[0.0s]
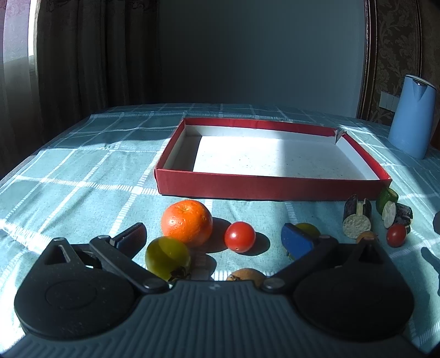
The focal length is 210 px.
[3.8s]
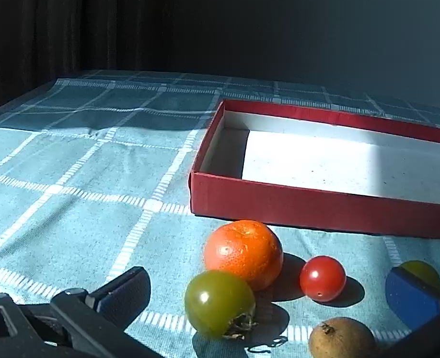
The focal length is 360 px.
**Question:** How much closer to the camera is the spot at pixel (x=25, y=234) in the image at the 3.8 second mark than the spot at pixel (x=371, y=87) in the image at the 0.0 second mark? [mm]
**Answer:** 539 mm

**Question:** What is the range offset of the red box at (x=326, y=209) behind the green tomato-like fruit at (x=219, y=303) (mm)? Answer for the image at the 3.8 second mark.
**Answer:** 85 mm

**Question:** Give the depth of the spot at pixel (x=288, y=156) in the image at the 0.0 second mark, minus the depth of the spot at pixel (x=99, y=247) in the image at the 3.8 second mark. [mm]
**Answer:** 95 mm

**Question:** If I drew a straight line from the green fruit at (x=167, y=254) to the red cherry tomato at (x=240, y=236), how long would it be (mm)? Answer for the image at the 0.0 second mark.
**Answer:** 61 mm

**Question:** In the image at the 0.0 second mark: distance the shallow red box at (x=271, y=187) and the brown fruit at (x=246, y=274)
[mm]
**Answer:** 113 mm

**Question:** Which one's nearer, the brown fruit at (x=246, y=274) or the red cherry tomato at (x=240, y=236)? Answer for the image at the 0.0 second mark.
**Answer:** The brown fruit

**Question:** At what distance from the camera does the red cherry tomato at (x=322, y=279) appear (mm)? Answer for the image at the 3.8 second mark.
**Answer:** 182 mm

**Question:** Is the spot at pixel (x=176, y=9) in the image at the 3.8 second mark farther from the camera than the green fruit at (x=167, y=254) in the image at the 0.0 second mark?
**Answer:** Yes

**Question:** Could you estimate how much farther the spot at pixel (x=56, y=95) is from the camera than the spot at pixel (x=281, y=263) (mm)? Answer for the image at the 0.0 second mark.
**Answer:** 471 mm

